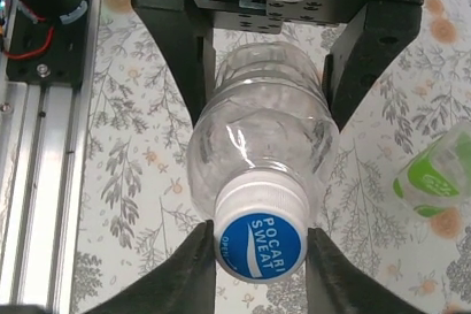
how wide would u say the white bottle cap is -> Around 28 mm.
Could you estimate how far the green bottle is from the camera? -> Around 378 mm.
